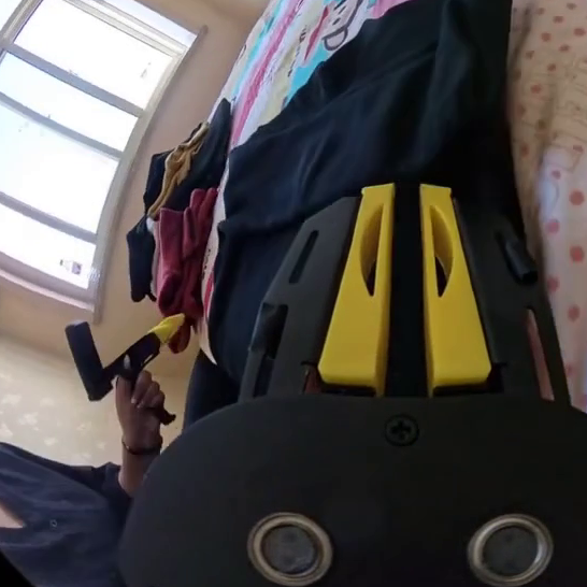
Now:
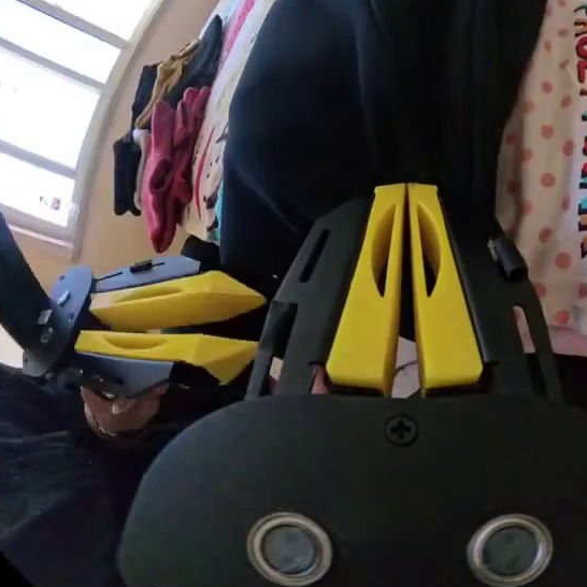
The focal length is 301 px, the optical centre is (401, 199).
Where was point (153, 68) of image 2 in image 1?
[161, 158]
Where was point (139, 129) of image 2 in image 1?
[151, 219]
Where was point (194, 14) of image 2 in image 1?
[206, 86]
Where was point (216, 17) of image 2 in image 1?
[224, 100]
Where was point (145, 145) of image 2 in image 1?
[158, 238]
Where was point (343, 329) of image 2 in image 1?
moved
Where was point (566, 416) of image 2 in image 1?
on the gripper
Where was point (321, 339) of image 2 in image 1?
on the gripper
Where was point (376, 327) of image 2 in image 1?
moved
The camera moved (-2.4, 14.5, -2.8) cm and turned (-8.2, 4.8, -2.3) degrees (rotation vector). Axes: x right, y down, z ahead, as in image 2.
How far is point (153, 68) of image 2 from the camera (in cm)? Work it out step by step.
In image 1: (161, 158)
Lens distortion: too large to triangulate
Depth ~ 68.7 cm
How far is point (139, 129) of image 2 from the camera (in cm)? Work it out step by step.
In image 1: (151, 219)
Lens distortion: too large to triangulate
Depth ~ 70.9 cm
